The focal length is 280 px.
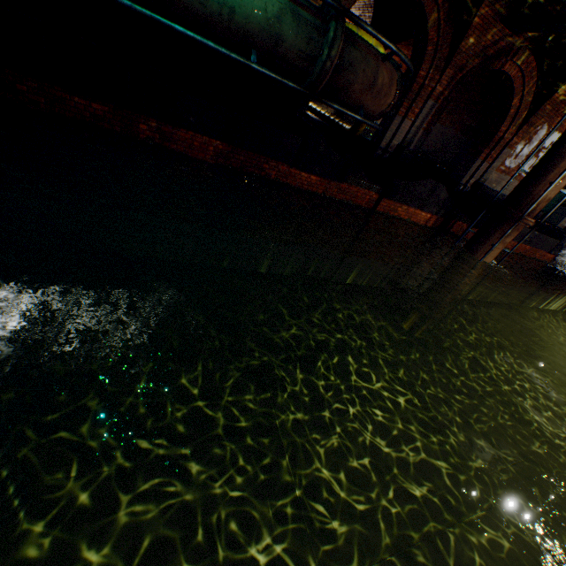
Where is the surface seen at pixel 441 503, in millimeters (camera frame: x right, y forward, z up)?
(3747, 6680, -5208)

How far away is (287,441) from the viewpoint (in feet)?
21.0

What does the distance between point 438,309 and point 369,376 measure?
4.11m

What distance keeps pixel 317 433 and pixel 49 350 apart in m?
6.28

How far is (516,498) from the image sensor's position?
295 inches

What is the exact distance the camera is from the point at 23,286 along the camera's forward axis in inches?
252

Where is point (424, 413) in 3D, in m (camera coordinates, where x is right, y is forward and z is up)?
(4.35, 8.72, -4.02)

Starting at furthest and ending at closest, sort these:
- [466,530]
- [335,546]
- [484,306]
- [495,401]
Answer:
1. [484,306]
2. [495,401]
3. [466,530]
4. [335,546]

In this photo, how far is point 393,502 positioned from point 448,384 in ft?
19.0

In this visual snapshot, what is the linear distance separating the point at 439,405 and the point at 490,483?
229cm

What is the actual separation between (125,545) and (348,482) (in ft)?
14.6

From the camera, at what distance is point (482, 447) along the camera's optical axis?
8.80 meters

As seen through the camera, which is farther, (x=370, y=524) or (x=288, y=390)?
(x=288, y=390)

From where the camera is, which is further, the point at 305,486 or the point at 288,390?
the point at 288,390

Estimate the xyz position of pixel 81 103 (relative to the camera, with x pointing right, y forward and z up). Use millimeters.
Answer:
(-3838, 5398, 3416)

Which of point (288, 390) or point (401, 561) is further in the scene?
point (288, 390)

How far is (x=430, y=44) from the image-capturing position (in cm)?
859

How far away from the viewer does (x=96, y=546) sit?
13.9ft

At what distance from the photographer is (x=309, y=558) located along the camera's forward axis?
4957 millimetres

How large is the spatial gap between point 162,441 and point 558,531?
389 inches

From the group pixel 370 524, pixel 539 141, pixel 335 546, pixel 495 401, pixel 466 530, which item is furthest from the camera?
pixel 539 141

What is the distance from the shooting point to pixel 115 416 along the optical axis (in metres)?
5.65

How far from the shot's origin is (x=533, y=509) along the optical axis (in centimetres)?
738
